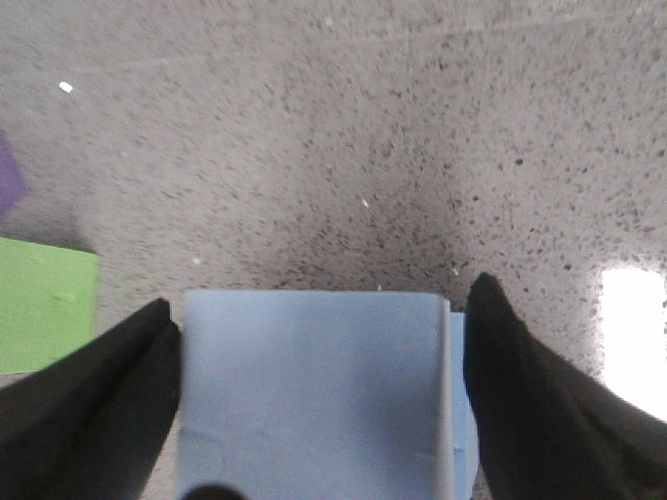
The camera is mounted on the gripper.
Weighing point [472, 258] against point [136, 55] for camera distance, the nearer is point [472, 258].
Weighing point [168, 216] against point [467, 207] for camera distance, the nearer is point [467, 207].
The camera's distance to point [547, 24] comes out to 22 cm.
The depth at point [300, 113] is 26 cm.
In camera coordinates, point [514, 25] has a depth of 23 cm.
